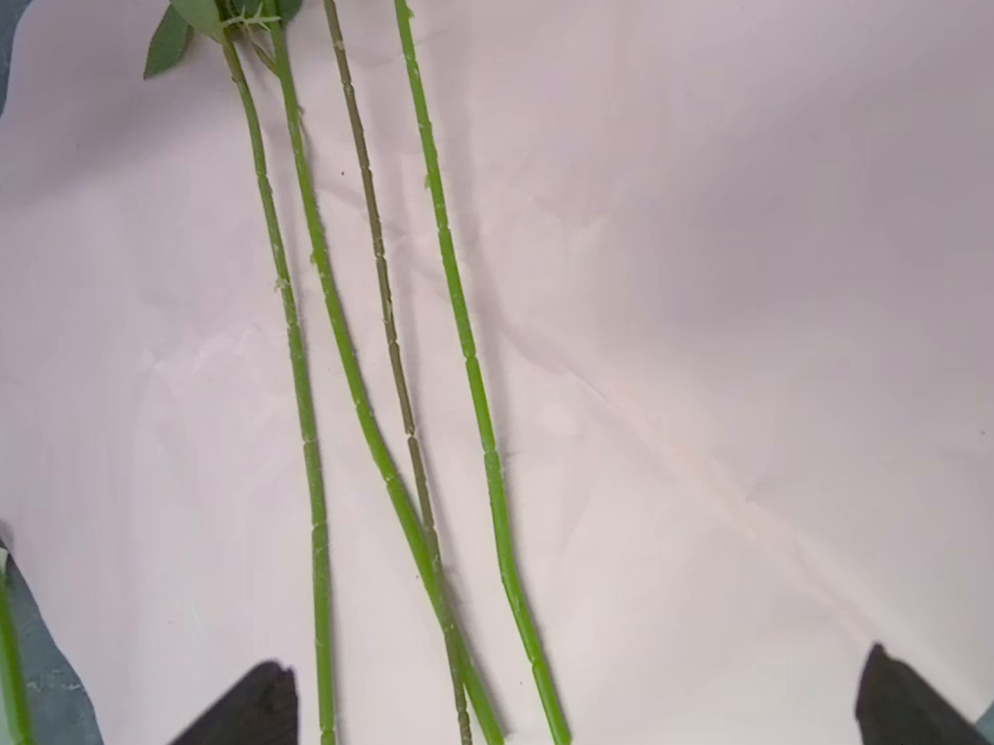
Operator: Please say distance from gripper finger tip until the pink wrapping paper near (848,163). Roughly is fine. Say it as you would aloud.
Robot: One hundred ninety-five millimetres.
